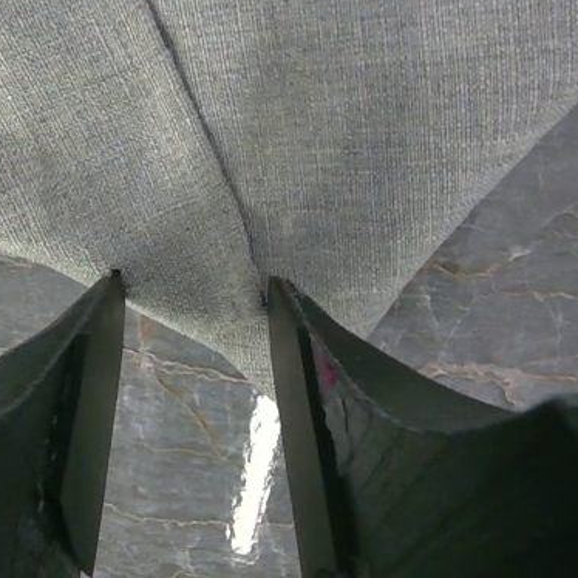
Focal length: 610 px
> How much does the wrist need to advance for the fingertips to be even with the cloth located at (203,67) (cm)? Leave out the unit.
3.8
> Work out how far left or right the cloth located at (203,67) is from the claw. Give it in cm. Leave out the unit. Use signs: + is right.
0.2
